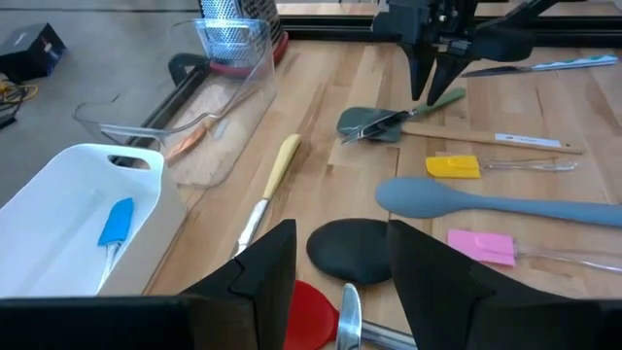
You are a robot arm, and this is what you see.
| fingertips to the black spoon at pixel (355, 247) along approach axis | 16.6 cm |
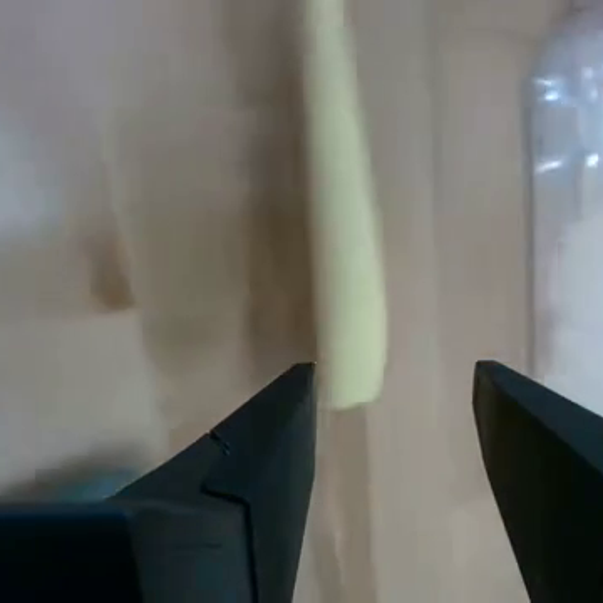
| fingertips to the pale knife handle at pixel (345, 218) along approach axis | 5.1 cm |
